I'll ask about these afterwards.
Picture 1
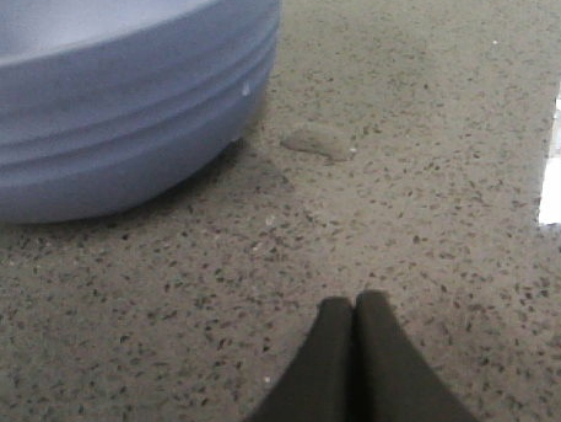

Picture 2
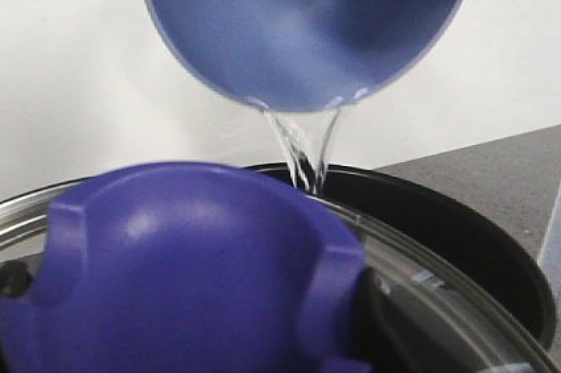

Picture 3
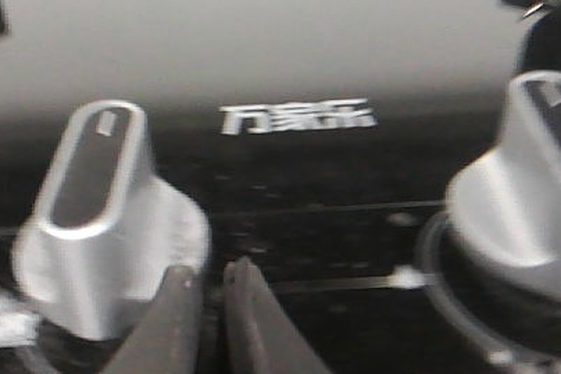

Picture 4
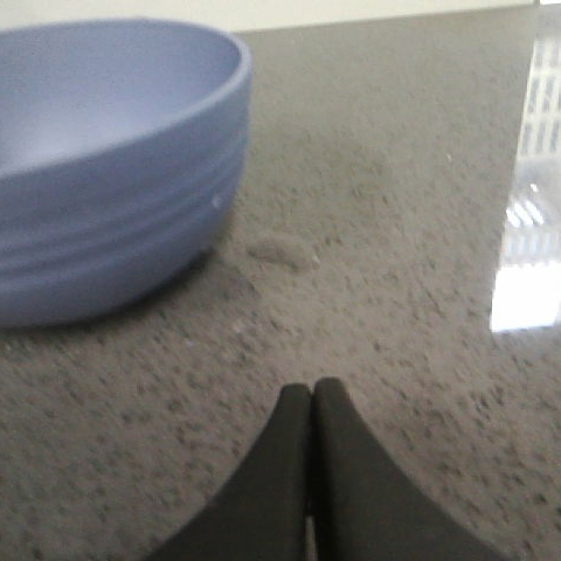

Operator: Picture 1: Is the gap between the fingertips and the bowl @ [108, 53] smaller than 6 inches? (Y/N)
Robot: Y
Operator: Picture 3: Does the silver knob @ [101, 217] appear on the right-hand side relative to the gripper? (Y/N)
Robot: N
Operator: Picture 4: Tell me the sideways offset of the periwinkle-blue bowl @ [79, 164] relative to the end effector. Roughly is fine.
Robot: Should be 2 inches to the left.
